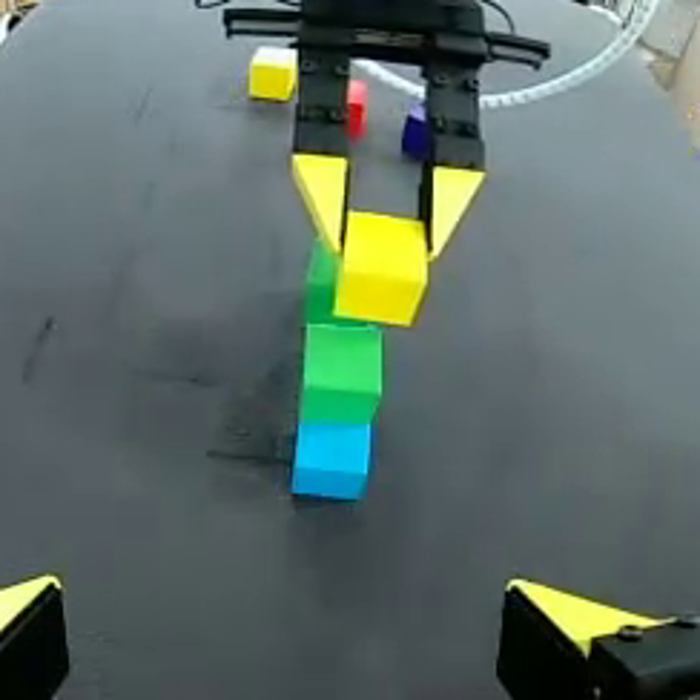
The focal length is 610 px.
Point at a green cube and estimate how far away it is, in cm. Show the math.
Location: (339, 348)
Endpoints: (305, 372), (380, 372)
Apparent span = 380 - 305 = 75 px
Real span ≈ 2.9 cm
Depth = focal length × real span / apparent span = 610 × 2.9 / 75 = 23.6 cm
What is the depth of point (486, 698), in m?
0.221
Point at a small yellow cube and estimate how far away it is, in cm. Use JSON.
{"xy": [273, 67], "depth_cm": 40.6}
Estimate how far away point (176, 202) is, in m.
0.363
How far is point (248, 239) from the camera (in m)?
0.349
